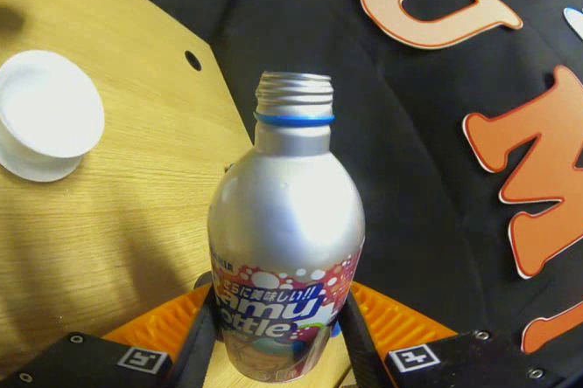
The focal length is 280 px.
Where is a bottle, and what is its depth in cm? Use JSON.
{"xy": [287, 224], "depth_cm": 8.6}
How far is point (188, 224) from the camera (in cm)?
30.0
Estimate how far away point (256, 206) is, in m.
0.089
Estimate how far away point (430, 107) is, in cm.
40.9
